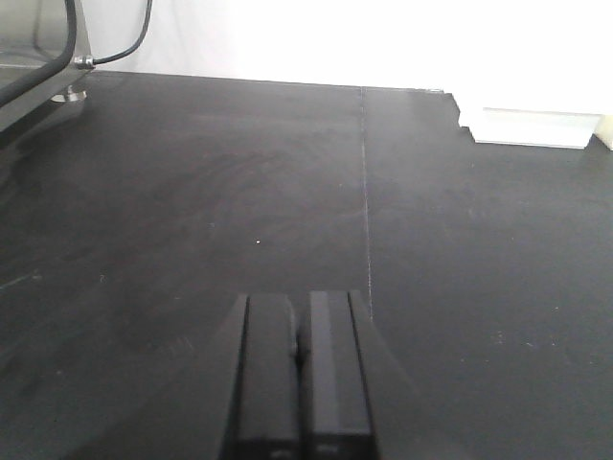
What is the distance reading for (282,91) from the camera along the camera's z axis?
0.730 meters

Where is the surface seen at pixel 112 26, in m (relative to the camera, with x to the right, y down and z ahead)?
(-0.290, -0.289, 0.748)

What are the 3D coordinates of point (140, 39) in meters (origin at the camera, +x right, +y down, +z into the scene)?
(-0.231, -0.252, 0.702)

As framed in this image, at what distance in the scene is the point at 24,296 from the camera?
0.338 m

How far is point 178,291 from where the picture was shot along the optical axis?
1.136 feet

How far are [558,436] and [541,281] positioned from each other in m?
0.136

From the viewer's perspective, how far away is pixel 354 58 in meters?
0.750

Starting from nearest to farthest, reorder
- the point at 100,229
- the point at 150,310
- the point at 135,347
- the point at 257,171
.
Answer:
the point at 135,347 < the point at 150,310 < the point at 100,229 < the point at 257,171

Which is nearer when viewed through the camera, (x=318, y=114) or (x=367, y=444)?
(x=367, y=444)

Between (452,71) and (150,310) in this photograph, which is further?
(452,71)

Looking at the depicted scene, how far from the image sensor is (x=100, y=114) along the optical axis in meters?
0.629

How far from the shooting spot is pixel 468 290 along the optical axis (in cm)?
35.5

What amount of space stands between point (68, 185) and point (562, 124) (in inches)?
21.55

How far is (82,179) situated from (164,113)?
18.9cm

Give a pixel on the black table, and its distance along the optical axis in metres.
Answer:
[192,192], 0.468 metres

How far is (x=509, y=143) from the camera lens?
1.905ft

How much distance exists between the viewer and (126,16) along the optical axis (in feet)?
2.421

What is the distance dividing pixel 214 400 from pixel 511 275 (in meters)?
0.349
